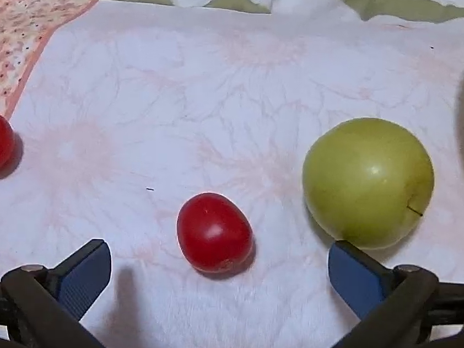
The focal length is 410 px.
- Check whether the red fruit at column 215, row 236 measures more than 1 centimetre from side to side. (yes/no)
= yes
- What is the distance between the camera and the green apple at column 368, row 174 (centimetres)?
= 14.3
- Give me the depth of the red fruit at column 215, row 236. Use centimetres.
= 16.0
